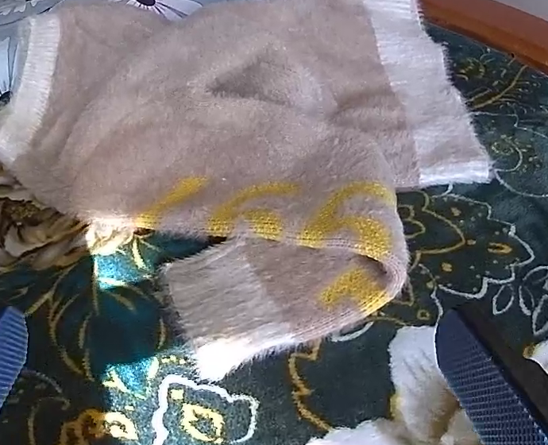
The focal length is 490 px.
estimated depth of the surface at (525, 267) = 26.3 cm
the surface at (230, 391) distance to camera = 22.8 cm
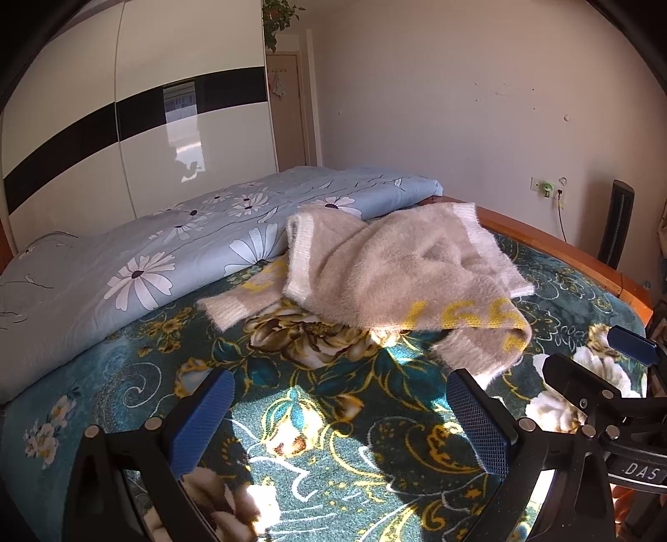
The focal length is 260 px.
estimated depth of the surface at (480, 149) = 133.3 cm
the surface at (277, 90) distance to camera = 238.7 cm
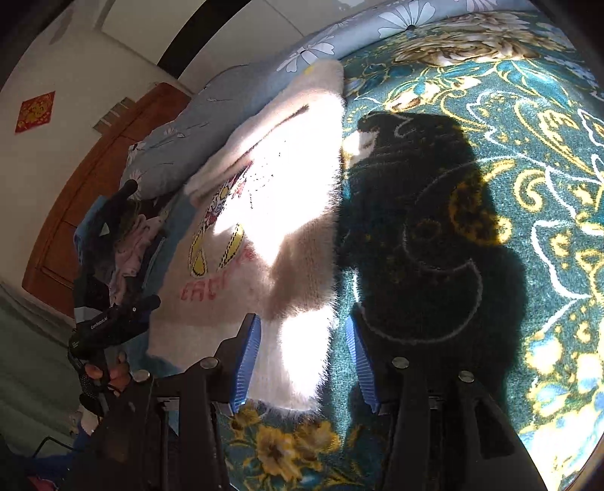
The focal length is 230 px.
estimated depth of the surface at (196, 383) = 6.6 cm
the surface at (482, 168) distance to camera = 9.3 cm
